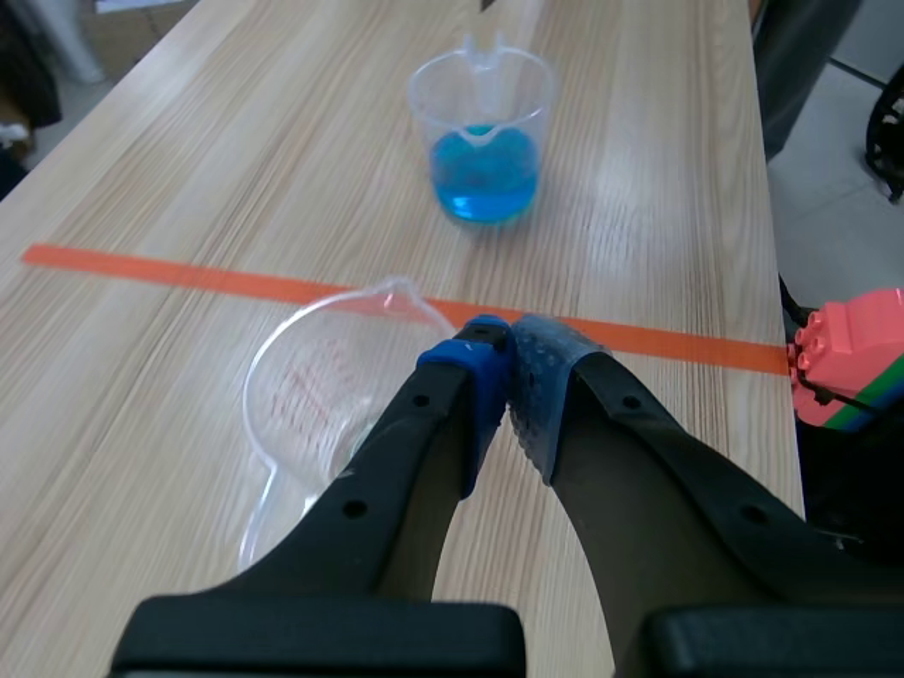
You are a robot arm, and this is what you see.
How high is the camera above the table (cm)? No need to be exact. 28 cm.
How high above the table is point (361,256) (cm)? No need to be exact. 0 cm.
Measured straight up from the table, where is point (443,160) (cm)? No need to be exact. 6 cm.
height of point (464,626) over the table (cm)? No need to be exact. 23 cm.
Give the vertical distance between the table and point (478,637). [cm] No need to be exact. 23 cm.
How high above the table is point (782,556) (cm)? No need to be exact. 22 cm.
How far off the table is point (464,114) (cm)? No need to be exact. 5 cm.
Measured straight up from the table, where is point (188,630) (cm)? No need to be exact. 23 cm.
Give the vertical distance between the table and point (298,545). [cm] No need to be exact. 22 cm.
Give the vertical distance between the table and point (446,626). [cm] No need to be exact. 23 cm.
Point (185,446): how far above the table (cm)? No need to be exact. 0 cm.
